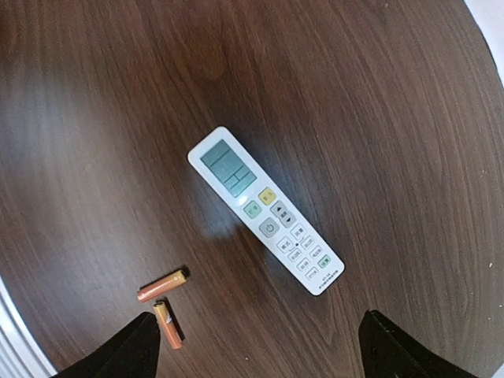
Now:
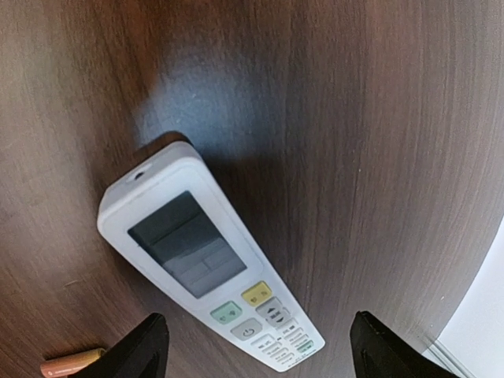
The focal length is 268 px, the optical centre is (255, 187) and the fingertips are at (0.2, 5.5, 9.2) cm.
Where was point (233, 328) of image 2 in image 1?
[260, 225]
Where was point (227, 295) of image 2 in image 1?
[250, 196]
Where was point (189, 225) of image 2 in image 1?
[226, 156]
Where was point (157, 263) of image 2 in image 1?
[213, 175]
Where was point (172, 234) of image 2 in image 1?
[219, 160]
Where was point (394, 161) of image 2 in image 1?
[342, 127]
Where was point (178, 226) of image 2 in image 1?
[221, 156]
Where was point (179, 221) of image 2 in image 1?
[221, 154]
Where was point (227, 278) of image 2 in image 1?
[248, 184]
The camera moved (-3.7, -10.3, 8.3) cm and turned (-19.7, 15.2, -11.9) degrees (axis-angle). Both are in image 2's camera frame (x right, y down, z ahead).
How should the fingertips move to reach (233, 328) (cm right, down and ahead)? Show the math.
Match in image 1: (260, 225)
Lens distortion: too large to triangulate
Estimated depth ≈ 10.1 cm
Right of the camera ≈ -0.9 cm
Down from the camera ≈ 5.9 cm
Offset = (right, down, depth) - fingertips = (-0.9, 5.9, 10.1) - (0.2, 5.5, 9.2) = (-1.1, 0.4, 0.9) cm
Is that point where the fingertips would close? maybe
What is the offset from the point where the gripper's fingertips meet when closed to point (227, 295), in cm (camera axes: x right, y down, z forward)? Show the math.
Match in image 1: (250, 196)
Lens distortion: small
With the camera's turn undone = (250, 196) rotated by (19.7, -15.2, 11.9) degrees = (183, 90)
Disparity in y = 90 - 295 = -205 px
Pixels from centre = 90 - 187 = -97 px
Depth = (focal length × move down - pixels from centre × move ahead) / disparity = (268 × (-10.3) - (-97) × 8.3) / (-205) = (-2760.4 - (-805.1)) / (-205) = -1955.3 / (-205) = 9.5 cm
Right of the camera ≈ -1.1 cm
Down from the camera ≈ 4.1 cm
Offset = (right, down, depth) - fingertips = (-1.1, 4.1, 9.5) - (0.2, 5.5, 9.2) = (-1.3, -1.4, 0.3) cm
Is that point where the fingertips would close? maybe
